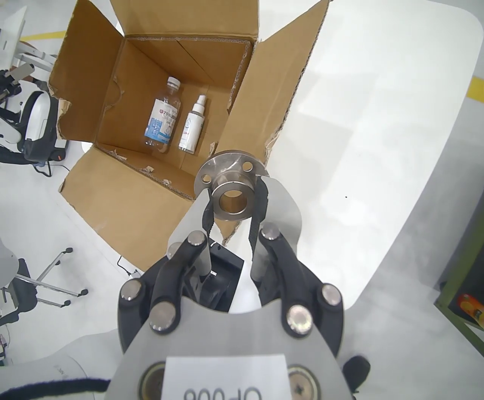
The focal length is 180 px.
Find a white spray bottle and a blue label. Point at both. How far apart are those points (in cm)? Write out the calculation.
White spray bottle: at (193, 125), depth ≈ 41.9 cm
Blue label: at (161, 117), depth ≈ 43.0 cm
Gap in the image plane ≈ 8.3 cm
Depth gap = 43.0 − 41.9 = 1.1 cm
Total distance = √(gap in the image plane² + depth gap²) = √(8.3² + 1.1²) = 8.4 cm
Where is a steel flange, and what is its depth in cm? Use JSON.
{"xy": [229, 182], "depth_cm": 12.4}
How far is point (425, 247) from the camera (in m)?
0.71
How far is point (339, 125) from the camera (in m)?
0.32
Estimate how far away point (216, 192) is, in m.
0.13
